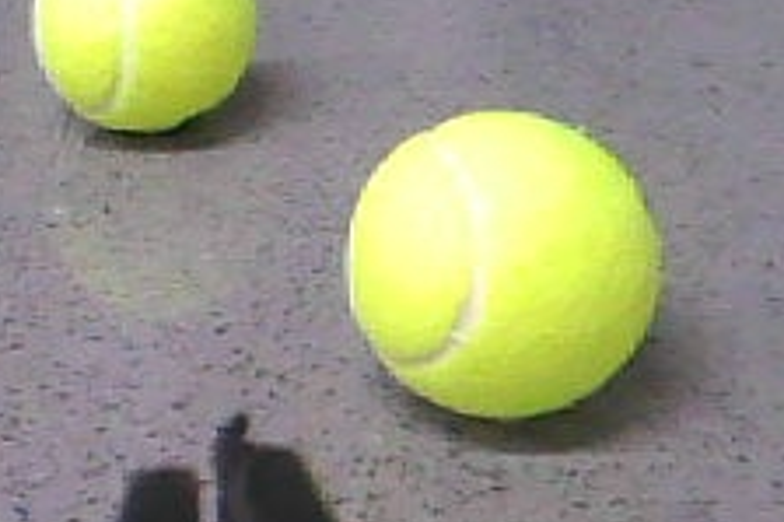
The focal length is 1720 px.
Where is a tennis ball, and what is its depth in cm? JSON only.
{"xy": [498, 232], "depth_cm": 34.9}
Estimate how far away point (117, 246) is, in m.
0.46
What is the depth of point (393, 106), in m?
0.54
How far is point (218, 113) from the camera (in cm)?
54.1
